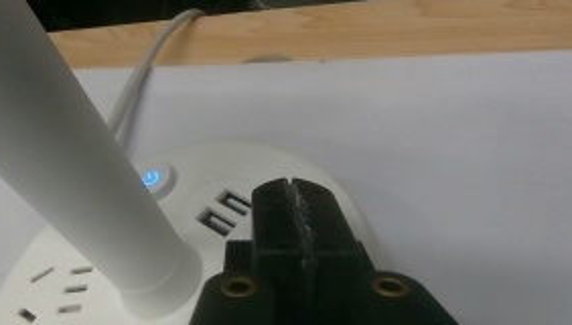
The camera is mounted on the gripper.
is pixel 230,212 closer than 20 cm to the camera
(Y/N) Y
Find the depth of the glowing blue button. Measure in cm. No need to be exact. 15 cm
